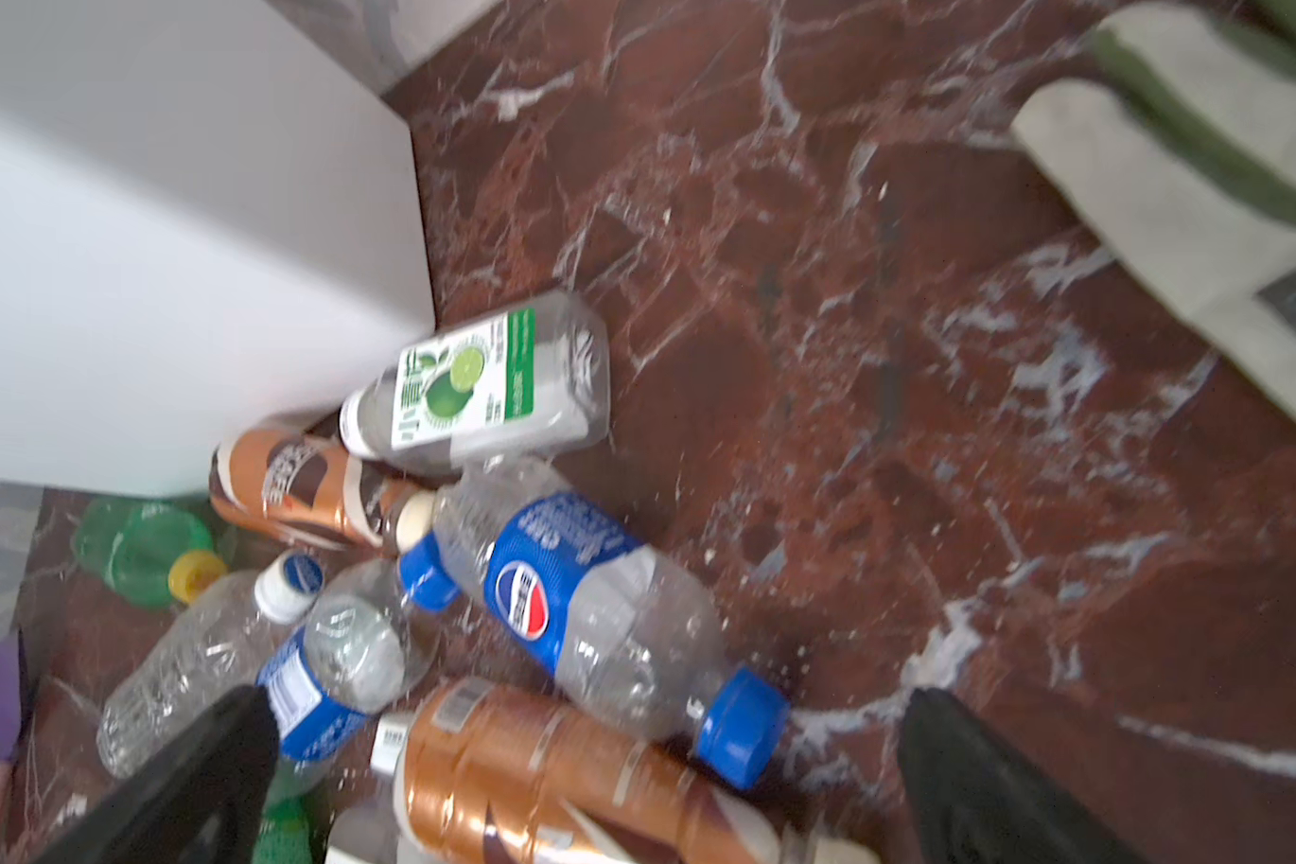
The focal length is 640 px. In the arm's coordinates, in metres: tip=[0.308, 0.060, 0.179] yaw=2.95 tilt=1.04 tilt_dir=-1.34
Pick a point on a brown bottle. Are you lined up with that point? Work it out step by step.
Brown bottle: pixel (560, 809)
Where the gripper would land if lowered straight down: (854, 686)
Offset right in the image ≈ -0.085 m
Offset up in the image ≈ -0.034 m
Image right, in the arm's axes = (cos(yaw), sin(yaw)) = (cos(2.95), sin(2.95)) = (-0.982, 0.190)
Image up, in the arm's axes = (-sin(yaw), cos(yaw)) = (-0.190, -0.982)
Move = offset right × image right + offset up × image up = -0.085 × (-0.982, 0.190) + (-0.034) × (-0.190, -0.982) = (0.090, 0.017) m
New position = tip + move = (0.308, 0.060) + (0.090, 0.017) = (0.398, 0.077) m
Distance to move = √(0.090² + 0.017²) = 0.092 m
Lined up (within 0.02 m)? 0.092 ≥ 0.02, so no
